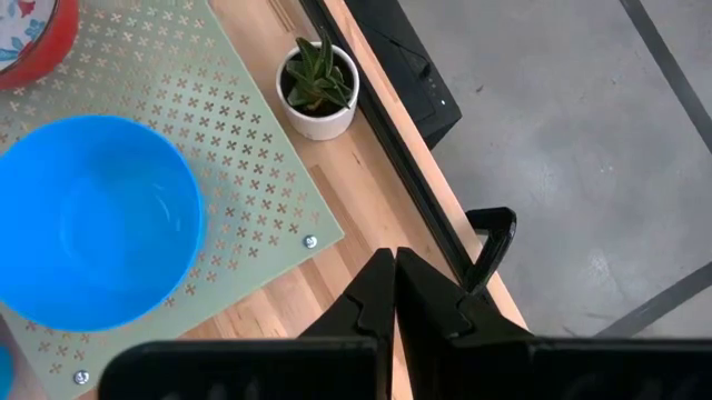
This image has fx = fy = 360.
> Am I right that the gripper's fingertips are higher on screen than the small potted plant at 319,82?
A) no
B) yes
A) no
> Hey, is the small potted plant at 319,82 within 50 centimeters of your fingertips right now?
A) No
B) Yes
B) Yes
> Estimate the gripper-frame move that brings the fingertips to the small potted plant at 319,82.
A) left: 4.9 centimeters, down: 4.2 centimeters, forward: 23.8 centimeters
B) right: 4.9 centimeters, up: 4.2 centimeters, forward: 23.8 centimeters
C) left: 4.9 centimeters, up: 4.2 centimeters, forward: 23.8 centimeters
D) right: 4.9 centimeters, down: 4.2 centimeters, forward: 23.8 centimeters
C) left: 4.9 centimeters, up: 4.2 centimeters, forward: 23.8 centimeters
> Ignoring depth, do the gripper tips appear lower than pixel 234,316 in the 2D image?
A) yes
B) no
B) no
